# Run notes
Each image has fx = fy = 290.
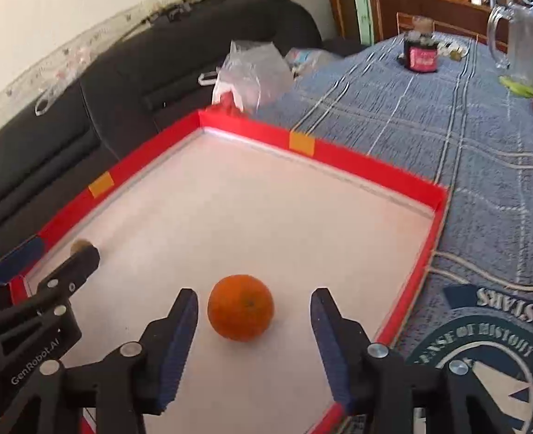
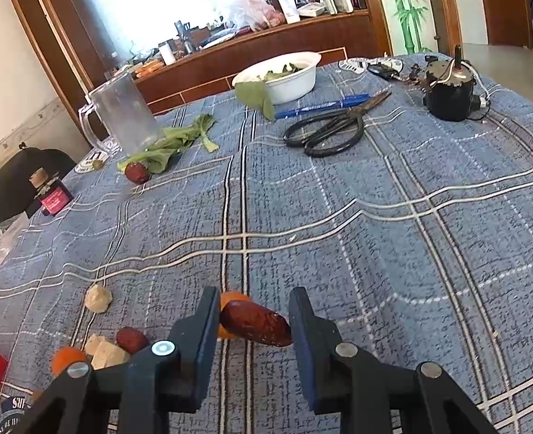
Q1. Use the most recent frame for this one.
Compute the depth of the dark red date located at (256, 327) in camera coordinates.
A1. about 4.4in

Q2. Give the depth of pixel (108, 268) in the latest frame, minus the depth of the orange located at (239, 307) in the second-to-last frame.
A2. 4.9in

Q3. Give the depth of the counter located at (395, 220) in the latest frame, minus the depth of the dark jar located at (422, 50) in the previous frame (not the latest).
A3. -5.4in

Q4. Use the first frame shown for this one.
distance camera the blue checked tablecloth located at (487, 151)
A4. about 8.6in

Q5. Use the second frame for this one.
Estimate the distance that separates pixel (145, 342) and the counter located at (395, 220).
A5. about 7.8in

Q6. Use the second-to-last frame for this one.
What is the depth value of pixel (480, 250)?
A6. about 6.3in

